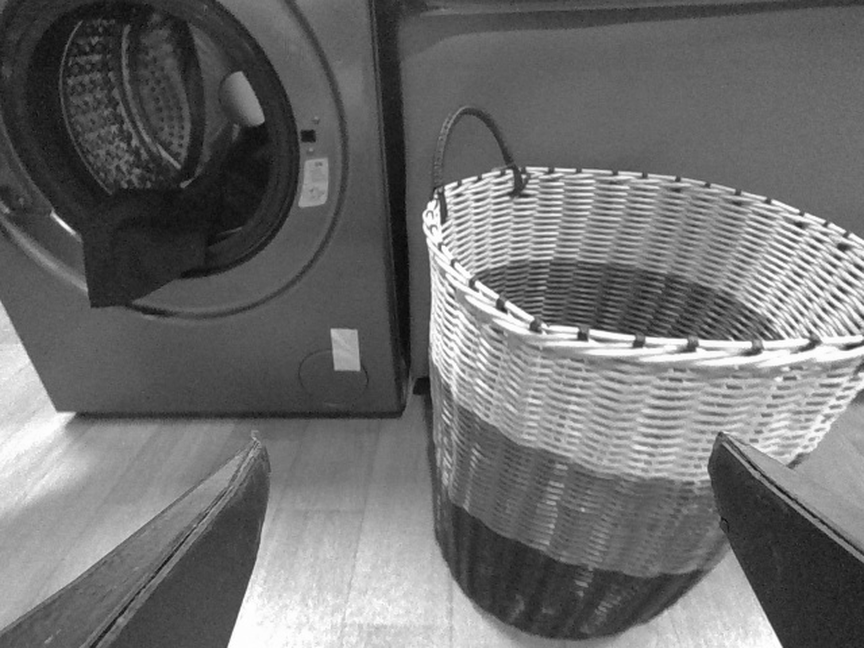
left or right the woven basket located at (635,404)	Right.
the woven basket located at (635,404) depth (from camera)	13.3 inches.
